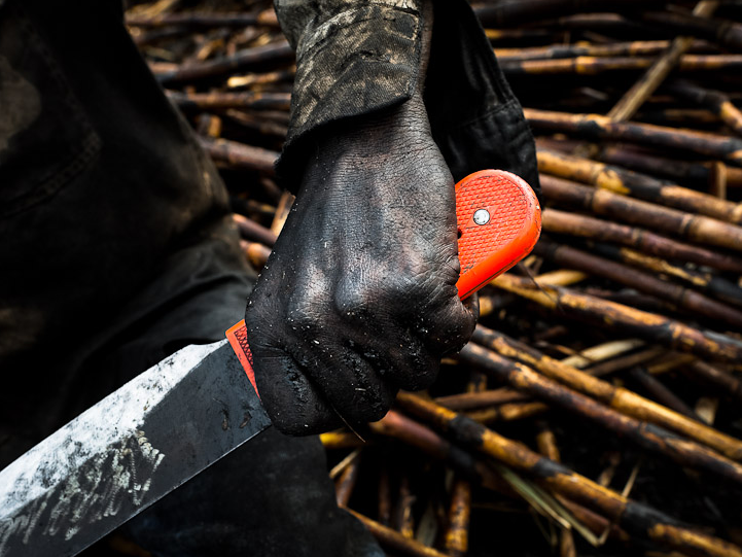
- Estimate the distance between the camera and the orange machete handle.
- 272 mm
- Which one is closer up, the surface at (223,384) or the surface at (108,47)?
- the surface at (223,384)
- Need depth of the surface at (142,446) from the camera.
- 287 mm
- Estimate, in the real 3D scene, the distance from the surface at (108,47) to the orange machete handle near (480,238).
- 274 mm
